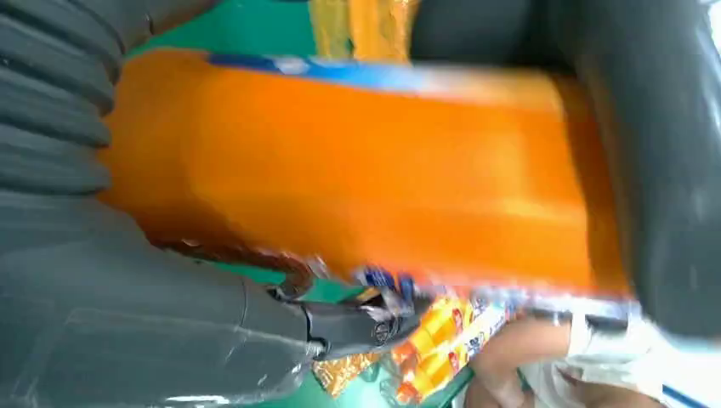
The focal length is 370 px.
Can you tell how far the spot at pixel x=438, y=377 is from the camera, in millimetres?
467
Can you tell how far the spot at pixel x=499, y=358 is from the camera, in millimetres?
615
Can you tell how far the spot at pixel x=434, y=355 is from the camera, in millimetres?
463
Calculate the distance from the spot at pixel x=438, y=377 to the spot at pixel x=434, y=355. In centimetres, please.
3.1
